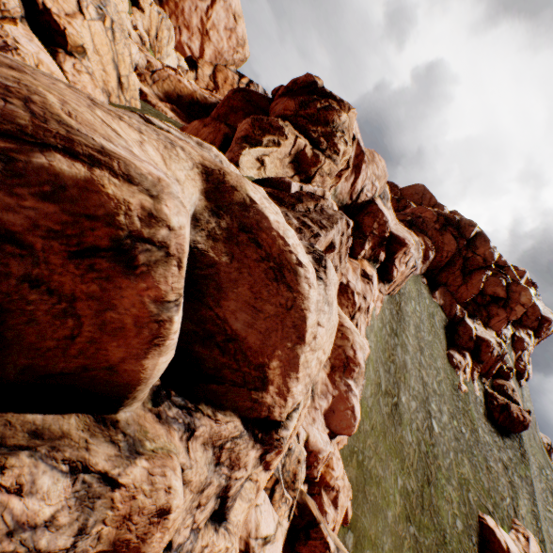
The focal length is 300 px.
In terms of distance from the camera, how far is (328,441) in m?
15.2

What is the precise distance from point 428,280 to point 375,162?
84.2 feet

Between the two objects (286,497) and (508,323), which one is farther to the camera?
(508,323)

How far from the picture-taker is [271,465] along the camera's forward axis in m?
8.28

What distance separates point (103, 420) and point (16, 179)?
9.16 feet

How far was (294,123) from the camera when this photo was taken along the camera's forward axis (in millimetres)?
15815

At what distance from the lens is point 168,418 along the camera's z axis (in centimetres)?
424

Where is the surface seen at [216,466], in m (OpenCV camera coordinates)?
(-0.89, 2.87, 4.56)

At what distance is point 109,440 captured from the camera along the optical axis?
3.42 m

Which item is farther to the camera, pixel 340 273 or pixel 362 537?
pixel 362 537

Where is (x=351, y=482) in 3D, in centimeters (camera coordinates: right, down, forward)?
(506, 1389, 2022)

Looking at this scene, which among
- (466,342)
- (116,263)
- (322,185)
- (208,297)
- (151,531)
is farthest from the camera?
(466,342)

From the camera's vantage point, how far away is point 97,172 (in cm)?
274

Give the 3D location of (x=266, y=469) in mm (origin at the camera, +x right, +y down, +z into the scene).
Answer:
(-259, 5290, 8268)

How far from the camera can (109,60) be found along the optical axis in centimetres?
2461

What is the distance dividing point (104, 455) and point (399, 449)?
29.9 m

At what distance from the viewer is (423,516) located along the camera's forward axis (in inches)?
1018

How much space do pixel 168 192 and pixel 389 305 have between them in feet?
107

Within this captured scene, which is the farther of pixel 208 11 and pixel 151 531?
pixel 208 11

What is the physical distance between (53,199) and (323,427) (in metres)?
15.9

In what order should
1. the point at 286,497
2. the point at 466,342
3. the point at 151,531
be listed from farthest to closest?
the point at 466,342 → the point at 286,497 → the point at 151,531

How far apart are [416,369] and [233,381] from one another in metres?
34.0

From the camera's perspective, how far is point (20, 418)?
3258 millimetres
